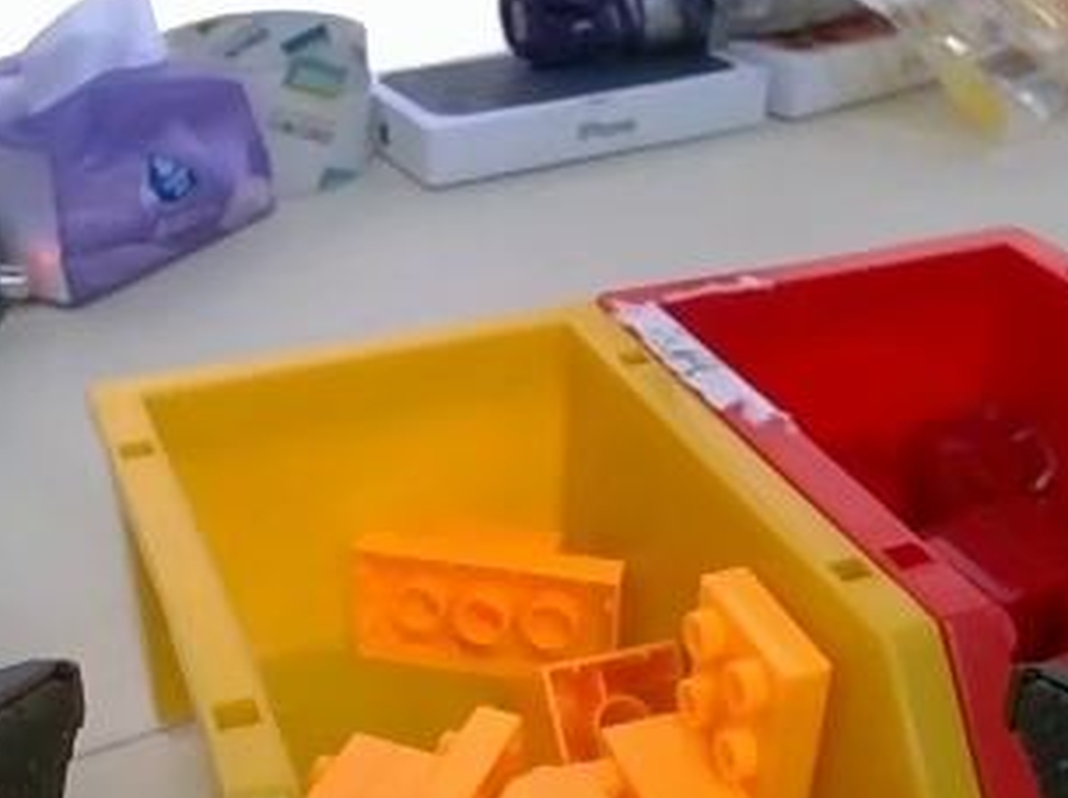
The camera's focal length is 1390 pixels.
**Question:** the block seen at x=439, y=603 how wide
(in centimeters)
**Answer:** 3.1

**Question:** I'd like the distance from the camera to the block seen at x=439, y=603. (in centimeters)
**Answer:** 31.6

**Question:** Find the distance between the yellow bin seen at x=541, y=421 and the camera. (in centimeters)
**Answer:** 32.2

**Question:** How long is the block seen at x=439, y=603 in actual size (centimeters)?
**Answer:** 6.2

